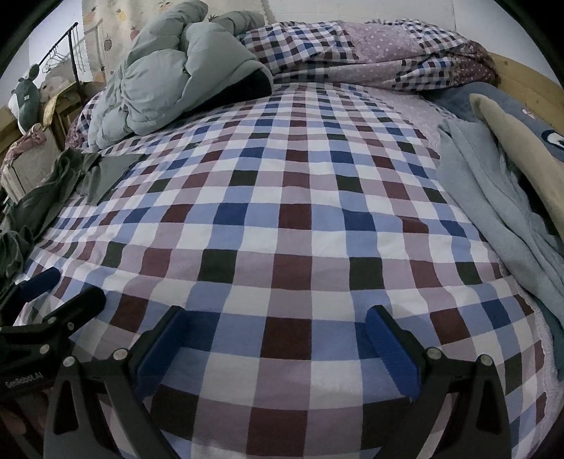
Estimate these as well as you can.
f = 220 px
> From the camera, how far is pixel x=269, y=186?
around 18.2 centimeters
> what's the real distance pixel x=269, y=186 to pixel x=192, y=279
around 10.2 centimeters
> How far is pixel x=113, y=191 from pixel x=252, y=345?
around 27.4 centimeters
> Checking: how far is pixel x=249, y=280 from my camera right now?
around 12.4 centimeters
